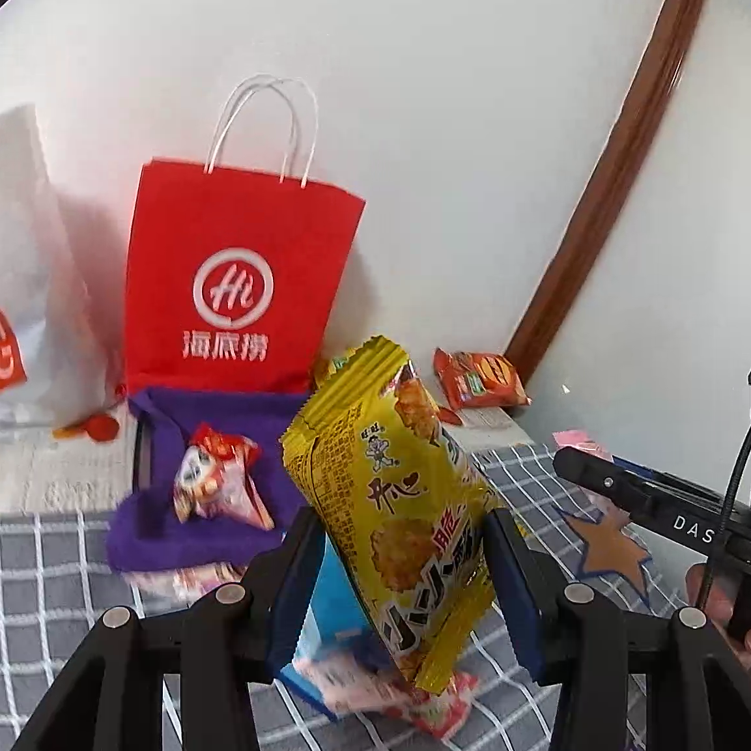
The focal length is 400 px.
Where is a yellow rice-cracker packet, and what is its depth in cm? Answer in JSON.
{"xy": [401, 501], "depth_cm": 9.0}
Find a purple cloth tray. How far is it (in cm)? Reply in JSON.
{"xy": [148, 537], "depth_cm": 24.7}
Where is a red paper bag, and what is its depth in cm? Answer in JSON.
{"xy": [238, 257], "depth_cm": 34.6}
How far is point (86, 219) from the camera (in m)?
0.302
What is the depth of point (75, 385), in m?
0.306
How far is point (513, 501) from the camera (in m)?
0.492
